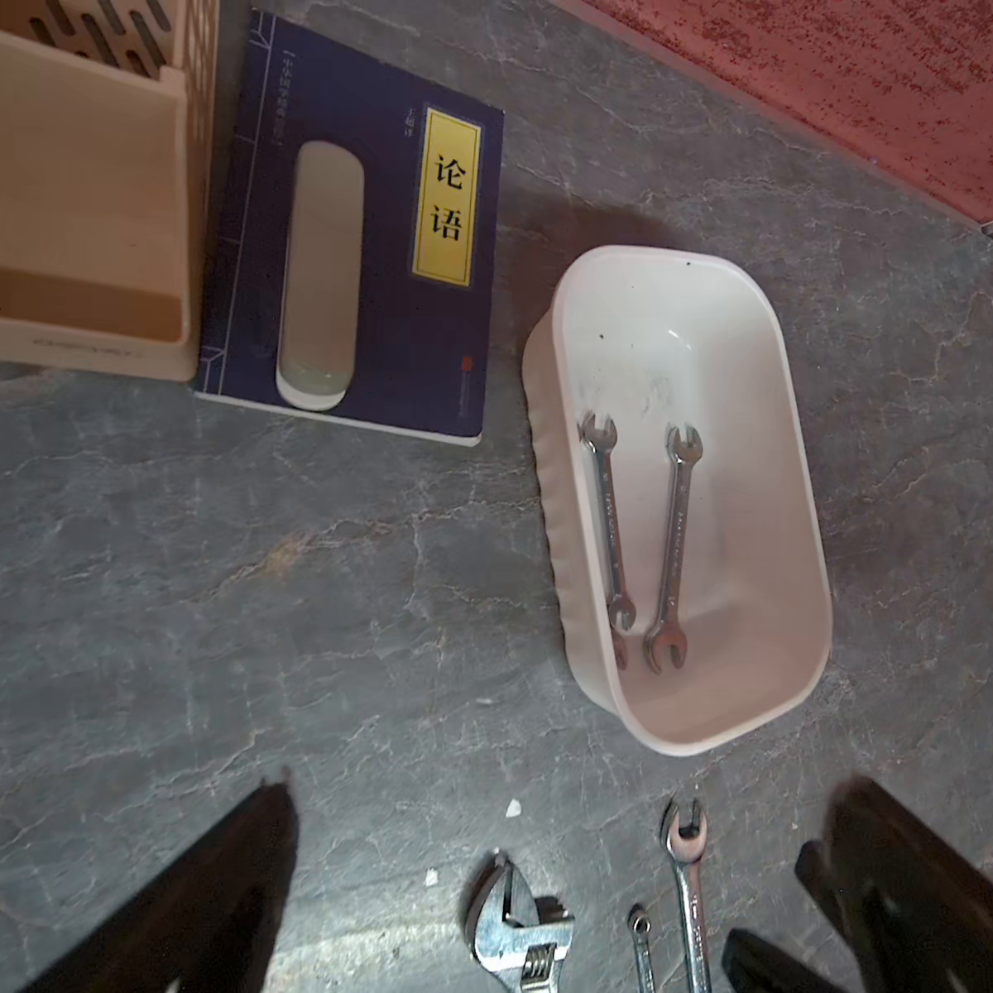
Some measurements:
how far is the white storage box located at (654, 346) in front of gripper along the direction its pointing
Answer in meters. 0.317m from the fingertips.
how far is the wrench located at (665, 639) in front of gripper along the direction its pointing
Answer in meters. 0.208m from the fingertips.
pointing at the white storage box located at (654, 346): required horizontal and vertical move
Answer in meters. Needs 0.063m right and 0.000m up to point at the white storage box located at (654, 346).
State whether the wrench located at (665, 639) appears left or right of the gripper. Confirmed: right.
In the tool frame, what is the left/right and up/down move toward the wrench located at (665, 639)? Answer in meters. The sideways and vertical offset from the gripper's axis to the wrench located at (665, 639) is 0.064m right and 0.144m down.
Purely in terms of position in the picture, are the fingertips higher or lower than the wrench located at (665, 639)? The fingertips are lower in the picture.
